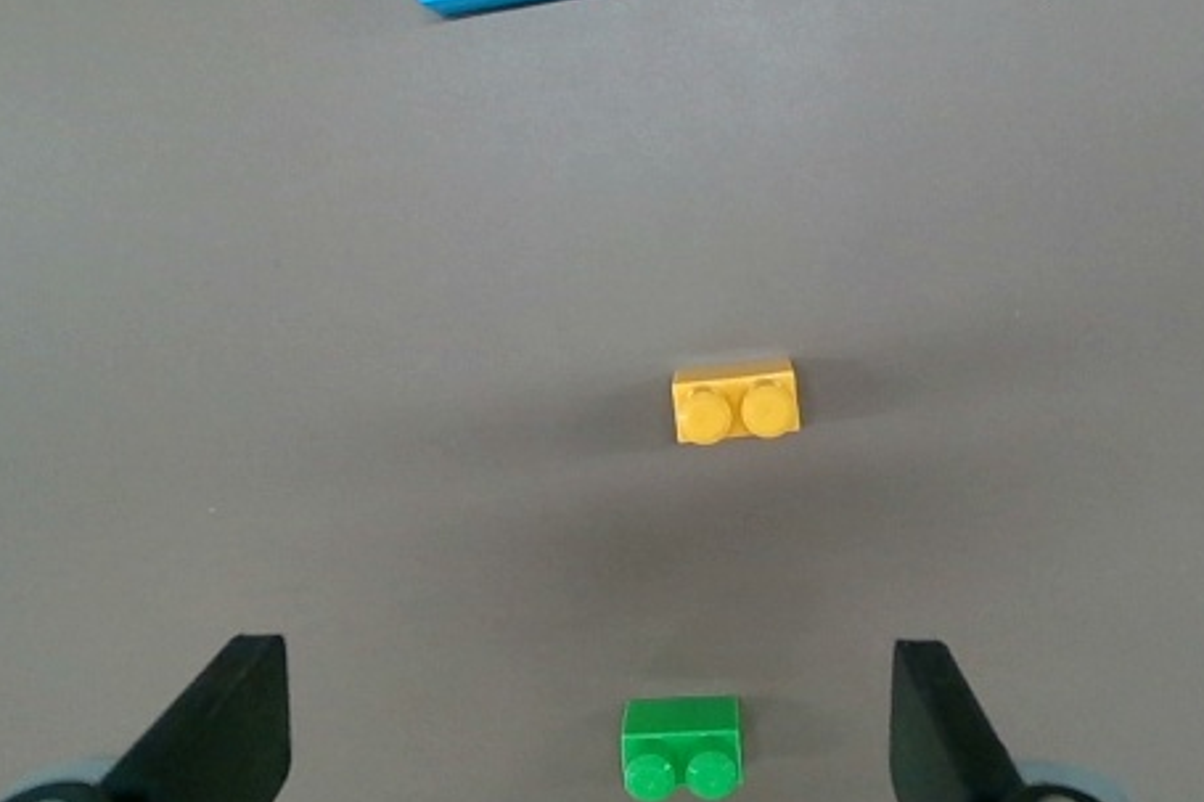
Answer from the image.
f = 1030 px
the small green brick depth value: 537mm.
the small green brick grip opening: 62mm.
